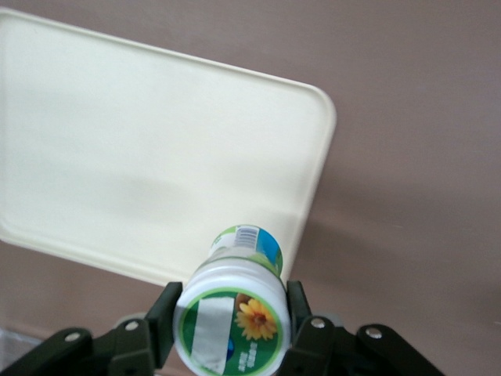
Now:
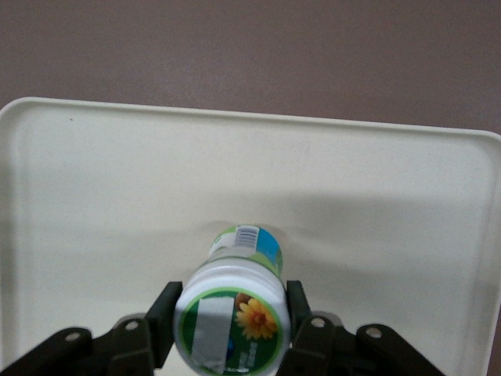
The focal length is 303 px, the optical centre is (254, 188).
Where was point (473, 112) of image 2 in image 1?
[316, 72]
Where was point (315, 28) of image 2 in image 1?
out of view
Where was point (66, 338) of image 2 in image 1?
on the gripper
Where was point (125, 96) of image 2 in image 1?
[76, 21]
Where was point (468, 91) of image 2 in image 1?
[314, 56]
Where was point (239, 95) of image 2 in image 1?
[155, 33]
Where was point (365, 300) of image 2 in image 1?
[227, 195]
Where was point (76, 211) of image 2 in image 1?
[37, 102]
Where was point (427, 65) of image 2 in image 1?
[289, 32]
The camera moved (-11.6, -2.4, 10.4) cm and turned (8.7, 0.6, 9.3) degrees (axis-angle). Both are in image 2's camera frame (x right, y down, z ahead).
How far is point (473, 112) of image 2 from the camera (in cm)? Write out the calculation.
Same point in image 1: (316, 72)
Lens distortion: small
With the camera's turn undone = (316, 72) rotated by (-8.7, -0.6, -9.3) degrees = (295, 115)
Disparity in x = 295 - 473 = -178 px
Pixels from centre = 295 - 254 = 41 px
Depth = (focal length * move right - pixels from centre * move ahead) / disparity = (303 * (-11.6) - 41 * 10.4) / (-178) = (-3514.8 - 426.4) / (-178) = -3941.2 / (-178) = 22.1 cm
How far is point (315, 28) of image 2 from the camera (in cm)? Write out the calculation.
Same point in image 1: out of view, so can't triangulate
Depth by eye ≈ 21.8 cm
